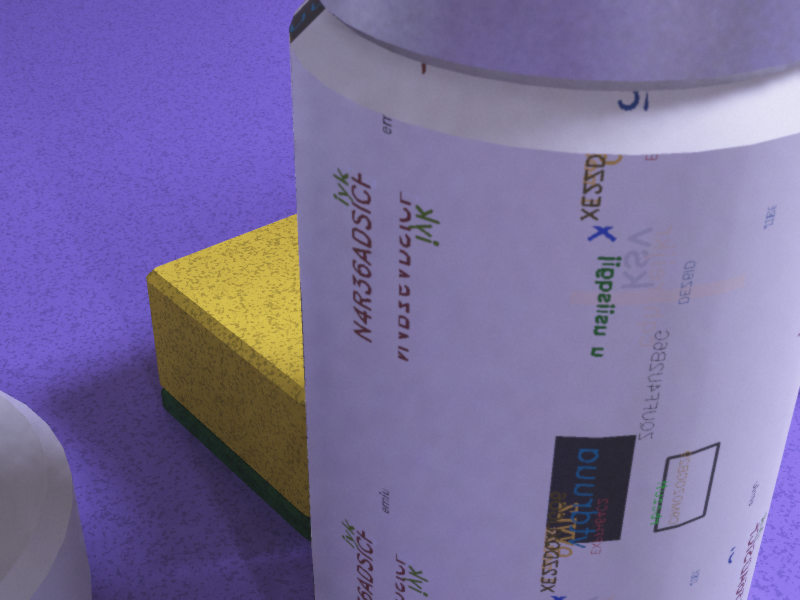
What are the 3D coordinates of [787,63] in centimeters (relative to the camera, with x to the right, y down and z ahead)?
(4.2, -2.6, 12.6)

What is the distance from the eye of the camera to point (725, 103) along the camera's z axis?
12.6 centimetres

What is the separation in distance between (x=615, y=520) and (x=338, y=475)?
0.136ft

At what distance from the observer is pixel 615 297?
13.3 cm

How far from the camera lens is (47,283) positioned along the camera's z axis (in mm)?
337

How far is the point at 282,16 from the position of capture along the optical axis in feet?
1.724

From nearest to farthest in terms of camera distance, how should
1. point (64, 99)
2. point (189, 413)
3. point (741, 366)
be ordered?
point (741, 366)
point (189, 413)
point (64, 99)

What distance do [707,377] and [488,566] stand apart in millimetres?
40

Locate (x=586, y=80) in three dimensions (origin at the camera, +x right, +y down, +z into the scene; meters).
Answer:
(0.020, -0.023, 0.122)

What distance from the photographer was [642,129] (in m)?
0.124

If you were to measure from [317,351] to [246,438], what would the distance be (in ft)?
0.316

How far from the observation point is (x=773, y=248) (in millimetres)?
136

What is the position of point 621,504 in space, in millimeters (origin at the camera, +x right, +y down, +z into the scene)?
(29, 27, 151)

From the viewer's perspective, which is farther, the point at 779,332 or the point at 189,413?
the point at 189,413

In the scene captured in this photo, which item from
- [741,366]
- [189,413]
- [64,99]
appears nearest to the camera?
[741,366]

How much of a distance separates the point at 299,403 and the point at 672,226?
117mm

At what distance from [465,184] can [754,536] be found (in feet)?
0.262

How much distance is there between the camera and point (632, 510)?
152 mm

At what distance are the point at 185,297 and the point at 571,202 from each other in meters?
0.148

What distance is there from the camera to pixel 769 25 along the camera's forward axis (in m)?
0.122

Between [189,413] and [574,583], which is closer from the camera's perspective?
[574,583]

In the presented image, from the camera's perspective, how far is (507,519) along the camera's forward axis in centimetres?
15.4
